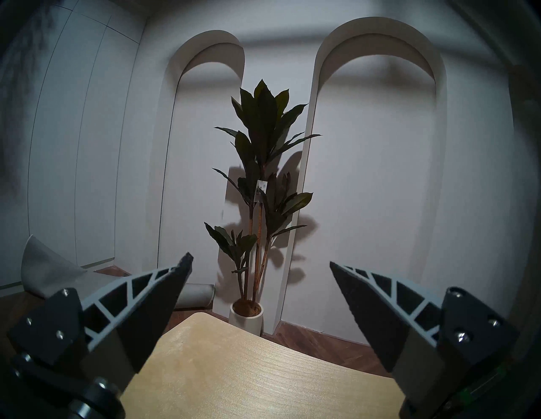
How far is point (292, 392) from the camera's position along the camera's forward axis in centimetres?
24.6

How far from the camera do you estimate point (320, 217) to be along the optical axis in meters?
1.42

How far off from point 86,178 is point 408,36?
2.66 meters

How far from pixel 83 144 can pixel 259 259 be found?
1695mm

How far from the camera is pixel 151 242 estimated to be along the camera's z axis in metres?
1.84

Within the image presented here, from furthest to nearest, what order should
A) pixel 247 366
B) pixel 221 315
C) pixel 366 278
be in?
pixel 221 315 → pixel 247 366 → pixel 366 278

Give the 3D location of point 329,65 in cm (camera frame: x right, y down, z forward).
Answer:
(41.8, -101.3, 133.6)

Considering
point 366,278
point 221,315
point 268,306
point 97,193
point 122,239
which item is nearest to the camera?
point 366,278

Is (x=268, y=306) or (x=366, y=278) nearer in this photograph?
(x=366, y=278)

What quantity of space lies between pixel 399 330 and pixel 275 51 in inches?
63.92

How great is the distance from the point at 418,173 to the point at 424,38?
0.86 metres

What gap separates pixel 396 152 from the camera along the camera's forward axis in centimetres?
124.0

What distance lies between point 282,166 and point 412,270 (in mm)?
1053

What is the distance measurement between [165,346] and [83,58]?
2.13 metres

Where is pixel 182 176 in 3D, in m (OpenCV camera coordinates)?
(-0.785, -0.293, 1.780)

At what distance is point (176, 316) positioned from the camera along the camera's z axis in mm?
1372

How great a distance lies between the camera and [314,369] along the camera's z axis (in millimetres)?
291

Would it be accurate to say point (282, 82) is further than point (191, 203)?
No

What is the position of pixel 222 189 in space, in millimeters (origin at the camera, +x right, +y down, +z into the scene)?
(-388, -160, 1660)

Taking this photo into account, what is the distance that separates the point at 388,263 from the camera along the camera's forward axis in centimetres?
129.2

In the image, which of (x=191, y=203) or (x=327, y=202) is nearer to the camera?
(x=327, y=202)

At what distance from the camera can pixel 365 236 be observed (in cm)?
133.1

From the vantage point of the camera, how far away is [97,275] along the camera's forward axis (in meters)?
1.38
